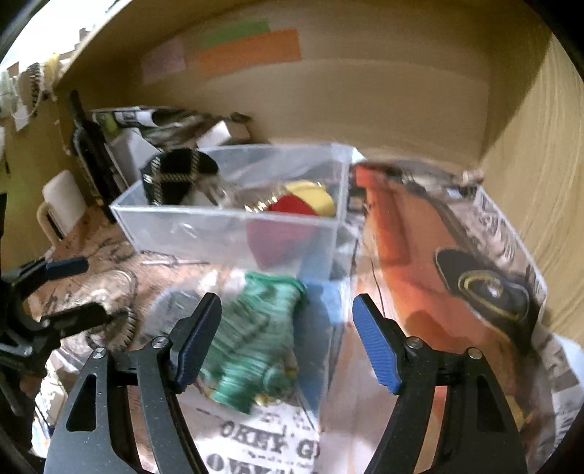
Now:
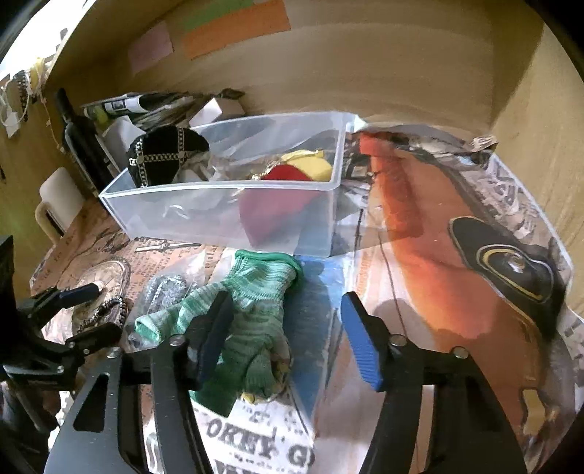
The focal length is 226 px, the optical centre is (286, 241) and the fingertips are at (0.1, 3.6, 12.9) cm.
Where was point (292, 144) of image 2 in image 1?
[294, 171]
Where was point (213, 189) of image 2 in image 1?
[224, 215]
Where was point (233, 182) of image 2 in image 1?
[243, 210]
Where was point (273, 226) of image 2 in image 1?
[279, 252]
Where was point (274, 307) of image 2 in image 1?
[285, 322]
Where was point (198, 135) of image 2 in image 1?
[210, 159]
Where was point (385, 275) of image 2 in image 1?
[377, 298]
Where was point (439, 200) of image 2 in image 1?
[426, 232]
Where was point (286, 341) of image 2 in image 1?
[293, 352]
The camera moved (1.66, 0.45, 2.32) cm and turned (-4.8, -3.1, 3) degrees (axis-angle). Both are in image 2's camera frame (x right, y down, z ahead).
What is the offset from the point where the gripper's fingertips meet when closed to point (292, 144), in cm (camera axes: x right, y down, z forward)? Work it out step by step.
In image 1: (294, 171)
Lens distortion: too large to triangulate
Depth by eye ≈ 30.1 cm
Right of the camera ≈ 0.8 cm
Down from the camera ≈ -13.9 cm
Offset = (right, down, depth) - fingertips = (0.8, -13.9, 30.1) - (0.1, 3.6, 12.9) = (0.7, -17.5, 17.2) cm
Between the fingers? no
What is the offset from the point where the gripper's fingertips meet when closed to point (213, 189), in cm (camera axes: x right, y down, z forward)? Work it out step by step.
In image 1: (224, 215)
Lens distortion: too large to triangulate
Depth by eye ≈ 14.9 cm
Right of the camera ≈ -5.1 cm
Down from the camera ≈ -3.7 cm
Offset = (right, down, depth) - fingertips = (-5.1, -3.7, 14.9) - (0.1, 3.6, 12.9) = (-5.2, -7.3, 2.0) cm
Between the fingers? no
